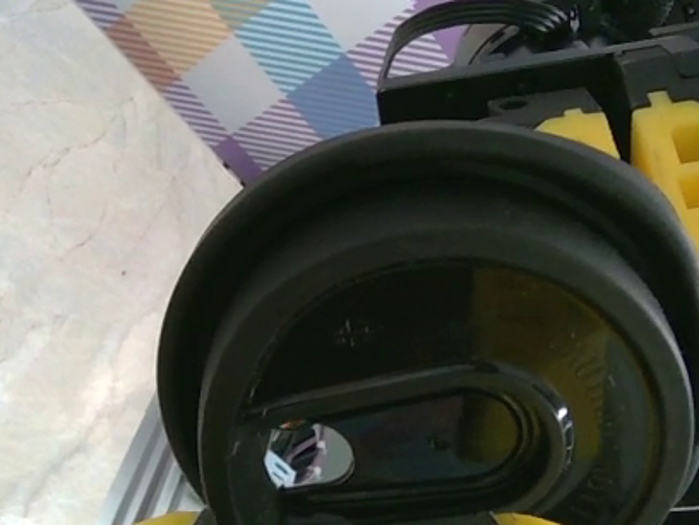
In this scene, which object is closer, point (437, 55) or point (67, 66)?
point (67, 66)

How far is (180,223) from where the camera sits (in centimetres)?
65.6

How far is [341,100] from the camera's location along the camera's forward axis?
77.5cm

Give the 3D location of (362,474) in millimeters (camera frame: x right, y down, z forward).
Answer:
(2, 33, 105)

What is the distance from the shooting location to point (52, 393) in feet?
1.531

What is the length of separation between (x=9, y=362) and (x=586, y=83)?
1.407ft

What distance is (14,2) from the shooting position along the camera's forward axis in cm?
59.9

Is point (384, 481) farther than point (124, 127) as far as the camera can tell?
No

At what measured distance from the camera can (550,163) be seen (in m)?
0.090

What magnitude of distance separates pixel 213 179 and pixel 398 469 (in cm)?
65.5

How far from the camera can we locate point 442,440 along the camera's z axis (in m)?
0.103

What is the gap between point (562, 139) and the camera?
90 mm

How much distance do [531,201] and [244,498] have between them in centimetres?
6.0

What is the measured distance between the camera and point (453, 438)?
0.338 ft

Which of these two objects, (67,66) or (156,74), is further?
(156,74)

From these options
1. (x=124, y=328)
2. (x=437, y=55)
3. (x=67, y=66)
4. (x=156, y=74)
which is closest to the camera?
(x=124, y=328)

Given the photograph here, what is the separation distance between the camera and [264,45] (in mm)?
747

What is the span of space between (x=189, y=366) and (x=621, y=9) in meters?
0.186

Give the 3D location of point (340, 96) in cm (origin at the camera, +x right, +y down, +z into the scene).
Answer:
(-1.1, -18.7, 77.2)

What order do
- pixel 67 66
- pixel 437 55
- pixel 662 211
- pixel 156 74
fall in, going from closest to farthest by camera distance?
pixel 662 211
pixel 67 66
pixel 437 55
pixel 156 74

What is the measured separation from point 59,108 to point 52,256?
0.495 ft

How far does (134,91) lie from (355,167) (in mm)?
648

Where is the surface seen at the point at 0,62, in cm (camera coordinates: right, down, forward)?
(-28.8, -16.5, 55.7)
